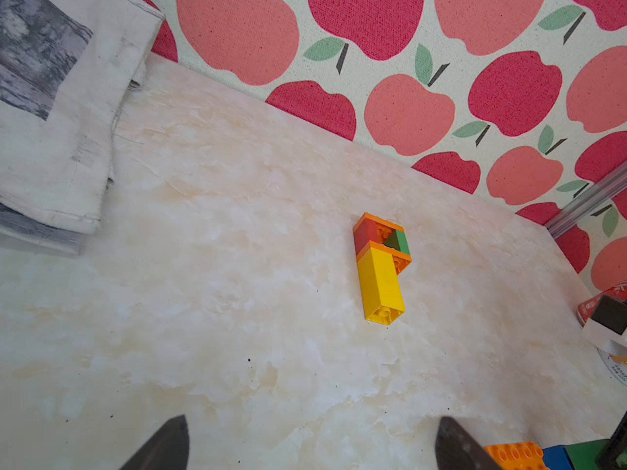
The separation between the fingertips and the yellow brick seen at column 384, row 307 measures 0.27 meters.
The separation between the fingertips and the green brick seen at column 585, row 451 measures 0.35 meters.
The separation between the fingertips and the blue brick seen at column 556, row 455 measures 0.36 meters.
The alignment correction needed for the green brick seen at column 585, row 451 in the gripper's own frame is 0.25 meters to the right and 0.21 meters down.
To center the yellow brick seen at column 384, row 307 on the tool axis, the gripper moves 0.08 meters to the right and 0.13 meters down.
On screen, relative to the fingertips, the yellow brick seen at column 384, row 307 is higher.
